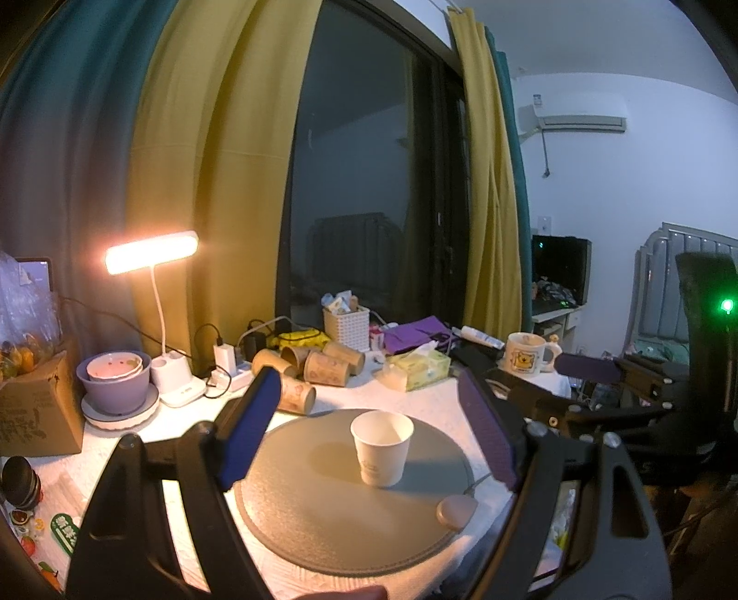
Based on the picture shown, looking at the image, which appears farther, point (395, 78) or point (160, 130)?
point (395, 78)

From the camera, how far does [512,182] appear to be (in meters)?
1.160

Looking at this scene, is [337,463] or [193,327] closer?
[337,463]

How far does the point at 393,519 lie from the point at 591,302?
215.2 cm

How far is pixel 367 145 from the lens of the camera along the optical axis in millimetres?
965

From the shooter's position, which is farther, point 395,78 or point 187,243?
point 395,78

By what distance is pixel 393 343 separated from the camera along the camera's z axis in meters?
0.741

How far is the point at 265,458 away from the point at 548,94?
2.794m

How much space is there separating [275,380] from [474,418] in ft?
0.269

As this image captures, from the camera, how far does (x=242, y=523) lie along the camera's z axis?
214 millimetres

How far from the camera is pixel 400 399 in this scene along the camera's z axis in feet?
1.700

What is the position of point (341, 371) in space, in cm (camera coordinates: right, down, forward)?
(-5.2, 14.7, 55.2)

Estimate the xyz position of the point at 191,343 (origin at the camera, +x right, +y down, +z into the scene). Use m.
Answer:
(-0.373, 0.096, 0.512)

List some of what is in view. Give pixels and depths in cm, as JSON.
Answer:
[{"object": "round grey mat", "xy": [323, 522], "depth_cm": 23.4}, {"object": "white paper cup", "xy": [382, 447], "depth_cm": 26.8}]

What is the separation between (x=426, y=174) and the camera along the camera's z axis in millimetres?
1274

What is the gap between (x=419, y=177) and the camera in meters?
1.302

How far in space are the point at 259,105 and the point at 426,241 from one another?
39.71 inches

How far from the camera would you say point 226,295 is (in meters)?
0.560
